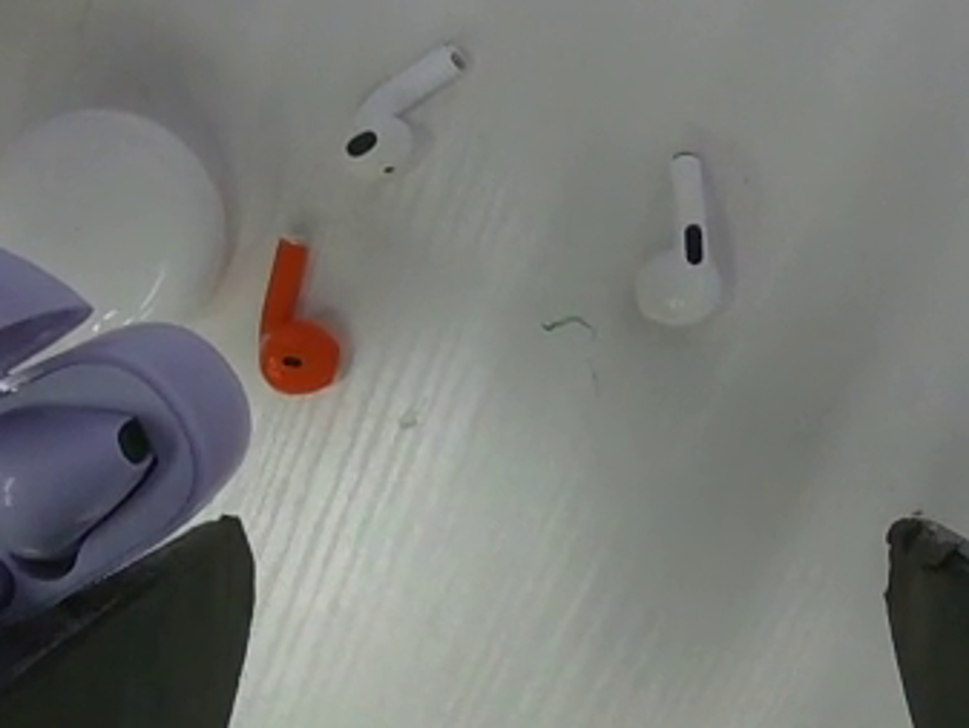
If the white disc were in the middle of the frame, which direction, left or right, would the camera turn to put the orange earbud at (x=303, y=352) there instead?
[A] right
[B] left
A
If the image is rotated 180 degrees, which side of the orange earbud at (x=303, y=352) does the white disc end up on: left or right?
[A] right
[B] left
A
